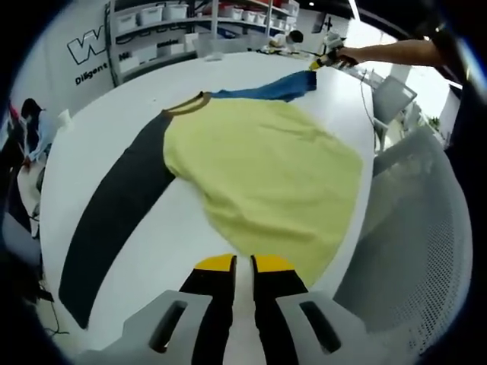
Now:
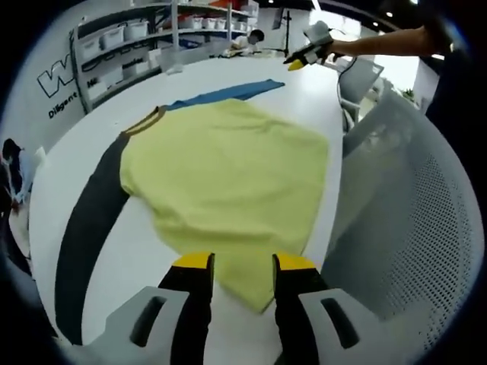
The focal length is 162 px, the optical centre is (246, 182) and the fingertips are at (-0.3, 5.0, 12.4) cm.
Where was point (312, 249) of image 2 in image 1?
[341, 254]
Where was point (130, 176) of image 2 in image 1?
[176, 157]
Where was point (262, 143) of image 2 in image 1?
[305, 149]
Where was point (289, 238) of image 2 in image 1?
[327, 242]
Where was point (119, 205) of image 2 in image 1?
[163, 184]
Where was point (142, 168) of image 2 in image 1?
[190, 151]
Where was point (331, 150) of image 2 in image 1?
[363, 168]
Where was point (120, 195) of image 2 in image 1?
[163, 174]
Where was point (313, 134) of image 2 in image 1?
[350, 150]
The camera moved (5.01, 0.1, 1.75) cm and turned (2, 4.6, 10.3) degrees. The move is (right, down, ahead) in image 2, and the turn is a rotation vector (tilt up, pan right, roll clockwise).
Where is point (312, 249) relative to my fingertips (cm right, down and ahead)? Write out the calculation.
Same point in image 1: (341, 254)
Lens distortion: too large to triangulate
Depth ≈ 15.4 cm
Right of the camera ≈ 7.1 cm
Down from the camera ≈ 7.2 cm
From the fingertips = (right, down, depth) - fingertips = (7.1, 7.2, 15.4) - (-0.3, 5.0, 12.4) = (7.4, 2.2, 3.0) cm
Between the fingers? no
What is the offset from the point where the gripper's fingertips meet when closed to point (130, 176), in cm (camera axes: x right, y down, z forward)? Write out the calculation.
Same point in image 1: (176, 157)
Lens distortion: too large to triangulate
Depth ≈ 20.4 cm
Right of the camera ≈ -18.0 cm
Down from the camera ≈ -0.8 cm
From the fingertips = (right, down, depth) - fingertips = (-18.0, -0.8, 20.4) - (-0.3, 5.0, 12.4) = (-17.7, -5.8, 8.0) cm
Between the fingers? no
